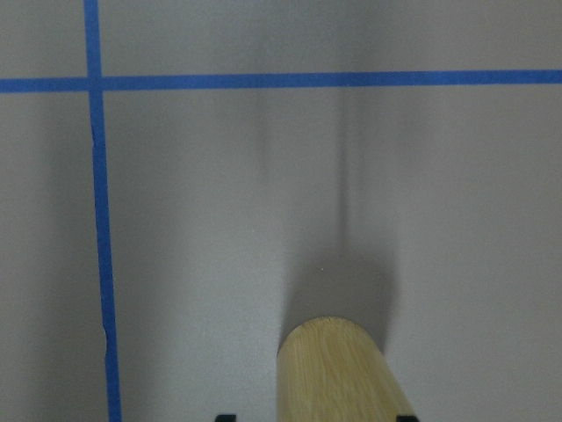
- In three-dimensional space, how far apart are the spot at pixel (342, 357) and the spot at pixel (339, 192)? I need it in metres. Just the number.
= 0.12
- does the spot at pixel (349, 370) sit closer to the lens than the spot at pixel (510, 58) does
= Yes
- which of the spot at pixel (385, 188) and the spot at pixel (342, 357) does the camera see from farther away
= spot at pixel (385, 188)
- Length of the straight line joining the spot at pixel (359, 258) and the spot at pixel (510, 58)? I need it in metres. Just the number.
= 0.18
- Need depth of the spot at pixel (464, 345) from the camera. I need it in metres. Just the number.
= 0.31
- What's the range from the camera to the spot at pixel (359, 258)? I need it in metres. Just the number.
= 0.31
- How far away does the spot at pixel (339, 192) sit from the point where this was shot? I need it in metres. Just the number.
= 0.30
